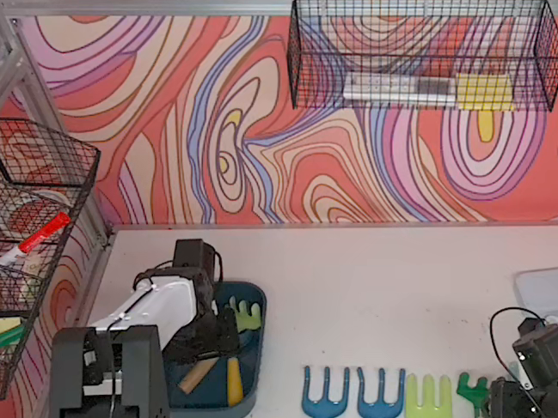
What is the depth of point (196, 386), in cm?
99.6
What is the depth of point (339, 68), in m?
1.025
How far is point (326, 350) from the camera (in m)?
1.056
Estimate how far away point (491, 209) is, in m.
1.249
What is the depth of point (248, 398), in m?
0.953
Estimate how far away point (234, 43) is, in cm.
98.8
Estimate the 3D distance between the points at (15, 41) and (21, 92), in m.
0.084
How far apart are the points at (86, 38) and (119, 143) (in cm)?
19.8
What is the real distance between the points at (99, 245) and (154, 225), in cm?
11.6
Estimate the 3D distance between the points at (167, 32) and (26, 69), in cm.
22.4
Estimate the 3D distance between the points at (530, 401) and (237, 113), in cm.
68.8
